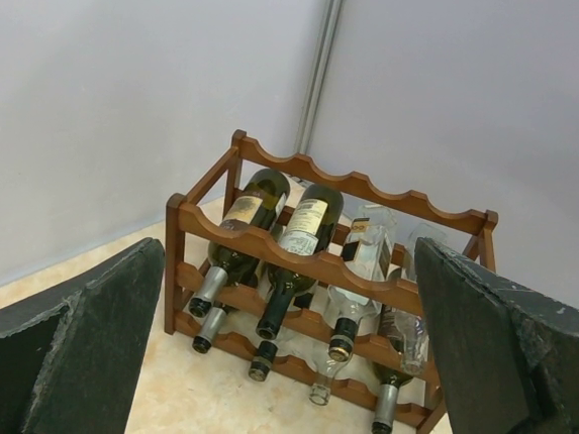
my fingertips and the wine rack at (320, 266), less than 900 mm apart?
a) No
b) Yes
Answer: b
